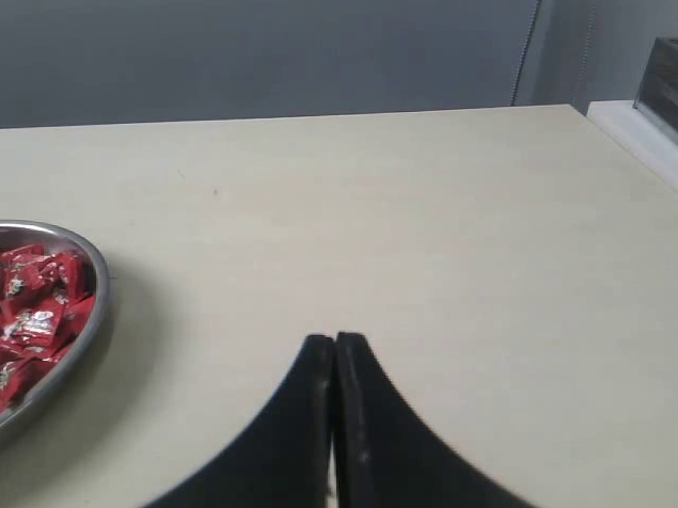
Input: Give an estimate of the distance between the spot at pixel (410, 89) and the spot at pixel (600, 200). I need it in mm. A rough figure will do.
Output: 454 mm
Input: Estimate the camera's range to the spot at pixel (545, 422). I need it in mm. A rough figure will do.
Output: 313 mm
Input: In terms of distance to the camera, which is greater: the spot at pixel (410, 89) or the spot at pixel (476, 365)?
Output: The spot at pixel (410, 89)
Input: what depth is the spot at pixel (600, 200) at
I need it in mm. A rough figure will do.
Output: 498 mm
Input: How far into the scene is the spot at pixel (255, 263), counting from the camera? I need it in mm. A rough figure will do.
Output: 428 mm
